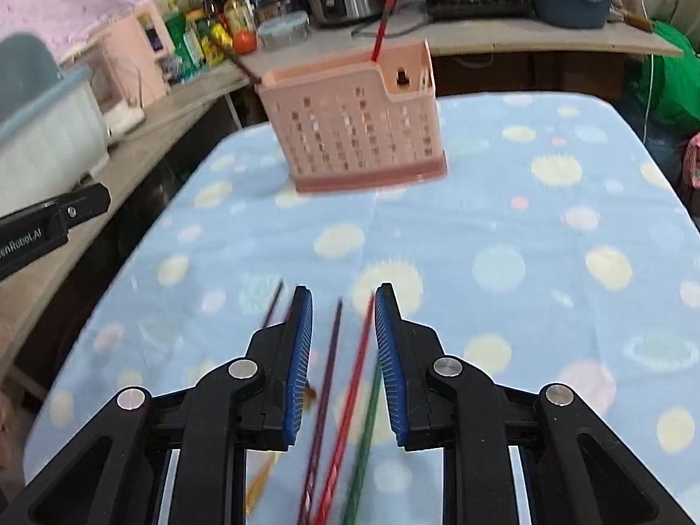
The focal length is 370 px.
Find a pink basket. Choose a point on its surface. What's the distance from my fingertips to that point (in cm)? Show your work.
Where the fingertips would meet: pixel (345, 309), depth ≈ 12.9 cm
Pink basket: pixel (354, 122), depth ≈ 37.8 cm
Ahead = object depth - fingertip depth = 37.8 - 12.9 = 24.9 cm
Right of the fingertips ≈ 1.2 cm
Down from the fingertips ≈ -12.5 cm
Distance = sqrt(ahead^2 + right^2 + down^2) = sqrt(24.9^2 + 1.2^2 + (-12.5)^2) = 27.9 cm
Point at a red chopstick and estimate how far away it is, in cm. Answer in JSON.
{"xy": [321, 523], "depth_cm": 16.8}
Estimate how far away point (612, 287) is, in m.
0.24
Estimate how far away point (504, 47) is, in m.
0.65
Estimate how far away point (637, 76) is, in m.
0.71
